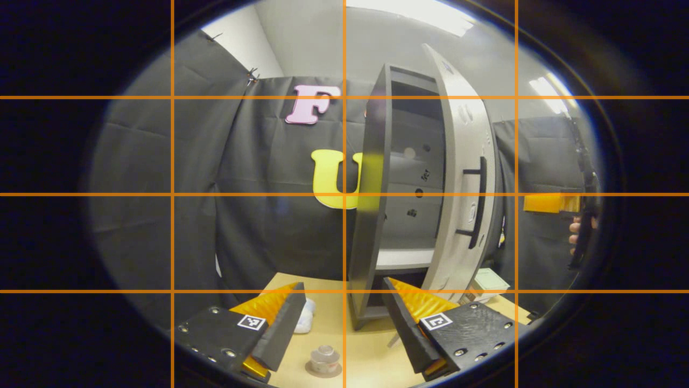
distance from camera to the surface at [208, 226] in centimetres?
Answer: It's roughly 63.8 cm from the lens.
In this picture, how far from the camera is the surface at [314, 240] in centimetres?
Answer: 81.2 cm or so.
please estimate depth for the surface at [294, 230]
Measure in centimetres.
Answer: Its depth is about 80.5 cm.
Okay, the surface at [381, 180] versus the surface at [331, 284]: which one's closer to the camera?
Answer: The surface at [381, 180] is closer.
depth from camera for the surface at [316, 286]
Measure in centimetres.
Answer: Looks like 73.1 cm.
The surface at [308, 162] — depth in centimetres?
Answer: I'd say 81.6 cm.
